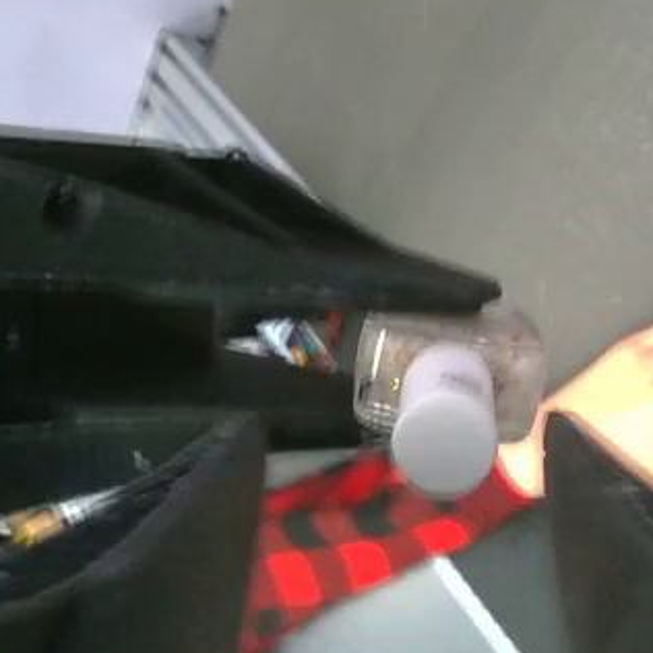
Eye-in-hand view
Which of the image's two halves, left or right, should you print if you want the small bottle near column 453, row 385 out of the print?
left
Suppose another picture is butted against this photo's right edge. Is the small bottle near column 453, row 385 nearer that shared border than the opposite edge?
yes
